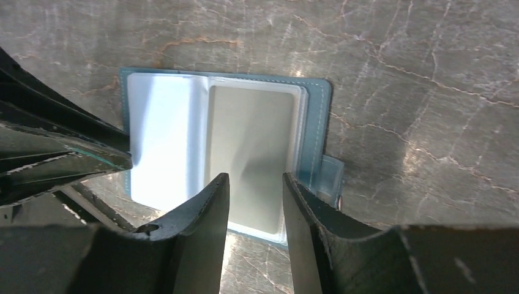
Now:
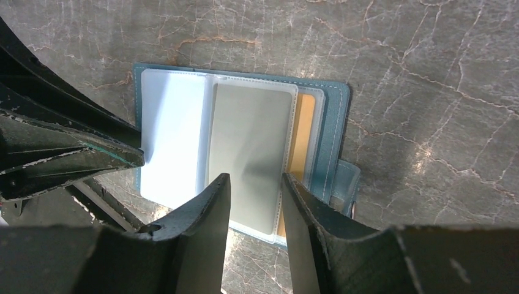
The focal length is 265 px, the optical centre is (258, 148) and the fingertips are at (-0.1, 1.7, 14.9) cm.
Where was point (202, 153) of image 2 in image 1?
[191, 155]
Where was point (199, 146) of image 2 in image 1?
[188, 147]
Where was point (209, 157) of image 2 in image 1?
[199, 158]
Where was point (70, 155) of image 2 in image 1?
[56, 160]
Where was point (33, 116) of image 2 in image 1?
[16, 121]
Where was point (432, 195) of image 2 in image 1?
[414, 183]
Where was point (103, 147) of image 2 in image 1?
[89, 151]
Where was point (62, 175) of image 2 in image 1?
[49, 181]
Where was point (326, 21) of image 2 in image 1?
[304, 18]
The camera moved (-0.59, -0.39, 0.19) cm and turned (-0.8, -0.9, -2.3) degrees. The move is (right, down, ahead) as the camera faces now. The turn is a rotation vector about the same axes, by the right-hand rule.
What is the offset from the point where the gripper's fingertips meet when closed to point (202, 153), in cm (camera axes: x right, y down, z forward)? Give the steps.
Match in image 1: (191, 155)
Lens distortion: small
Corrected for the turn = (191, 155) rotated by (0.8, 0.9, 2.3) degrees = (195, 149)
Shift in x = 195 - 202 = -7 px, too small to triangulate
Depth: about 17.8 cm
Right of the camera = (x - centre x) * depth / focal length = (202 - 258) * 17.8 / 265 = -3.8 cm
Down from the camera = (y - centre y) * depth / focal length = (153 - 148) * 17.8 / 265 = 0.3 cm
Offset = (right, down, depth) - fingertips = (-3.8, 0.3, 17.8) - (-0.1, 1.7, 14.9) = (-3.7, -1.4, 2.9) cm
Between the fingers? no
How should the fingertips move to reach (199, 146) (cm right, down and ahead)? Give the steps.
Match in image 1: (188, 147)
Lens distortion: small
Corrected for the turn = (188, 147) rotated by (0.8, 0.9, 2.3) degrees = (193, 141)
Shift in x = 193 - 199 = -6 px, too small to triangulate
Depth: about 17.7 cm
Right of the camera = (x - centre x) * depth / focal length = (199 - 258) * 17.7 / 265 = -3.9 cm
Down from the camera = (y - centre y) * depth / focal length = (146 - 148) * 17.7 / 265 = -0.1 cm
Offset = (right, down, depth) - fingertips = (-3.9, -0.1, 17.7) - (-0.1, 1.7, 14.9) = (-3.8, -1.8, 2.8) cm
Between the fingers? no
